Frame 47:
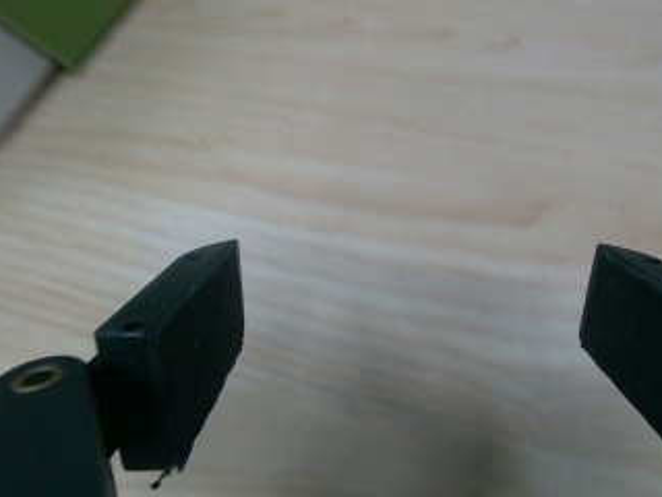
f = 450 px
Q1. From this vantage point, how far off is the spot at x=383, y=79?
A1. 200 mm

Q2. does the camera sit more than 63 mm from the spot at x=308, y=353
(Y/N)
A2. Y

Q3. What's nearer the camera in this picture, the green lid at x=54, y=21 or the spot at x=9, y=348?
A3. The spot at x=9, y=348

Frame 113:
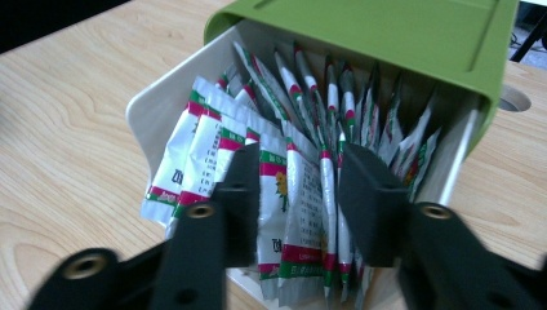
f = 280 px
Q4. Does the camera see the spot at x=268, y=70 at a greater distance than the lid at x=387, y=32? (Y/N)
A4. Y

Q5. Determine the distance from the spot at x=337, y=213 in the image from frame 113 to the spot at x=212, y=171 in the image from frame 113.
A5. 70 mm

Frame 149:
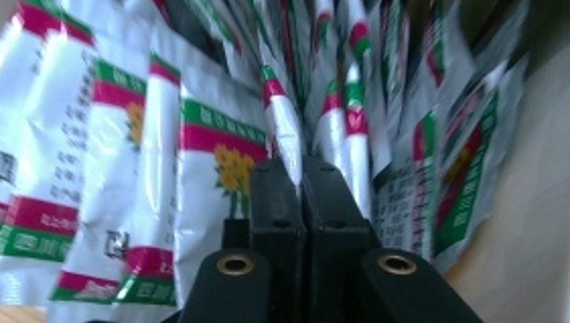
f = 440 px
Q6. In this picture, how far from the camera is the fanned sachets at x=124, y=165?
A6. 109 mm

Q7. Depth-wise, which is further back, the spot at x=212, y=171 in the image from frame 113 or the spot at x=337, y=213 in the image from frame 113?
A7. The spot at x=212, y=171 in the image from frame 113

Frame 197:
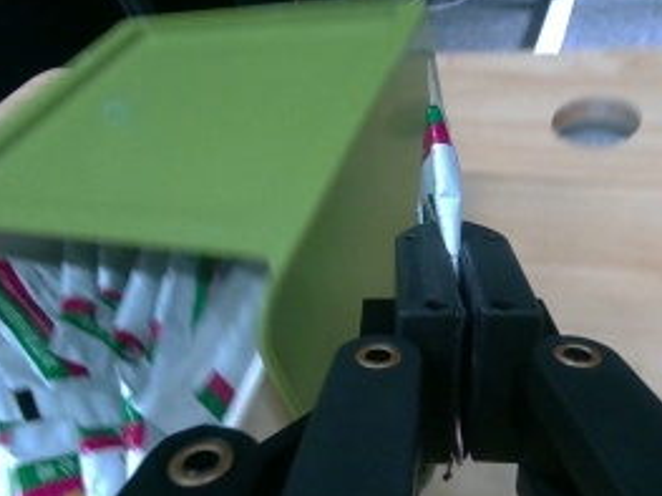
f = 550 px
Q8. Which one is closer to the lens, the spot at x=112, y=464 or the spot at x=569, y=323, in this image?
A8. The spot at x=112, y=464

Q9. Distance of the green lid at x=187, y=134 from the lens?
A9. 170 mm

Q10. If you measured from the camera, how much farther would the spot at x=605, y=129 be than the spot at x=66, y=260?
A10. 115 mm

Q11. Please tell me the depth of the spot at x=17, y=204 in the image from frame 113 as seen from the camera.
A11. 224 mm

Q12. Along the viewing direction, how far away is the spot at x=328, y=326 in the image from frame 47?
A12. 142 mm

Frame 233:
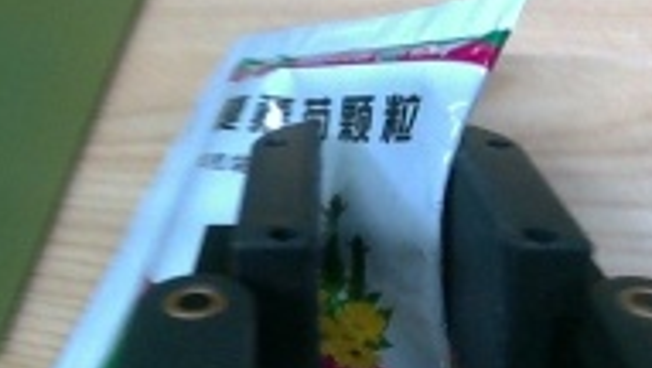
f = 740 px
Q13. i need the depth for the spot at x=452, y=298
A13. 90 mm

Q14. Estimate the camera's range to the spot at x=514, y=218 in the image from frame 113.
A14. 217 mm

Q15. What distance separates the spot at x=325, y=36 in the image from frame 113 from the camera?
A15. 139 mm

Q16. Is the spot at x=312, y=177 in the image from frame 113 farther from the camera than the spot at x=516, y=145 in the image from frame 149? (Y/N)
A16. Y

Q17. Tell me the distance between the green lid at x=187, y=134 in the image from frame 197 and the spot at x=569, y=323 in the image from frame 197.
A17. 170 mm

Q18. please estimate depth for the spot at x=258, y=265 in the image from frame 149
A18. 70 mm

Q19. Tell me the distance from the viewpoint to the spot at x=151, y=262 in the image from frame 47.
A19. 159 mm

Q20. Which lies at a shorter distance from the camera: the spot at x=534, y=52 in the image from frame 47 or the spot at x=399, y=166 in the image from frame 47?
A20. The spot at x=399, y=166 in the image from frame 47

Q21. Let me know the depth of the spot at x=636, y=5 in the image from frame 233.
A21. 141 mm

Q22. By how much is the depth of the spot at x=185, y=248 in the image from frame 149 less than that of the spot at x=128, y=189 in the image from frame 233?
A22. 35 mm

